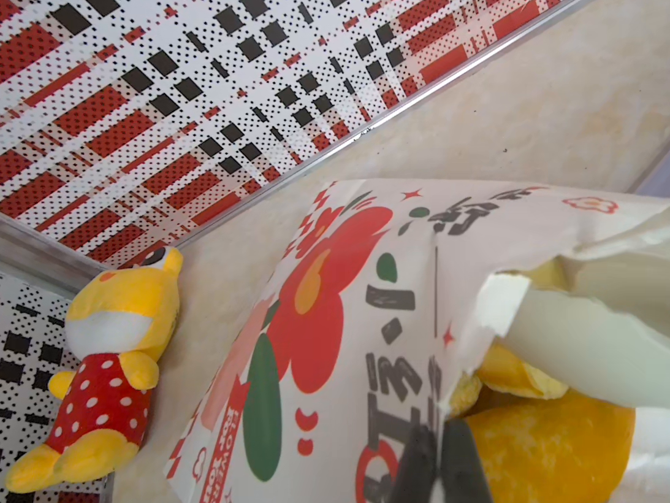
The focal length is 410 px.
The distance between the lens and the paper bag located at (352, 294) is 16 cm.
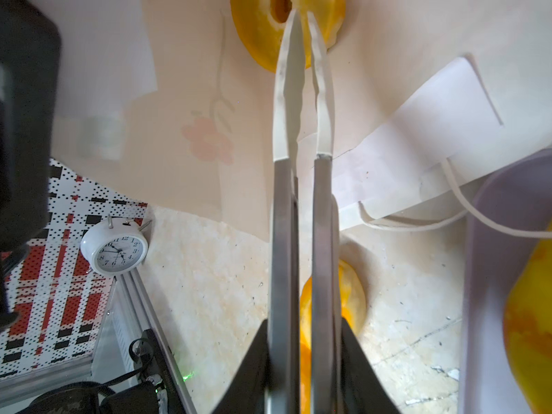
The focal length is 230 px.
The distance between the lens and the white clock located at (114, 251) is 42 cm.
